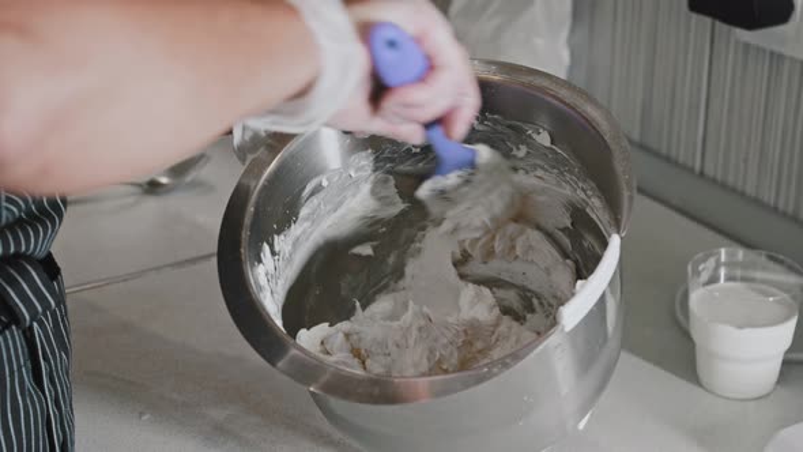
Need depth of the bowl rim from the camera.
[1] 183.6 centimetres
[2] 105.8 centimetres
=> 2
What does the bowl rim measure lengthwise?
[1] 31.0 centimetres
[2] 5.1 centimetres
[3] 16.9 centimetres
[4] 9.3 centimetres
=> 1
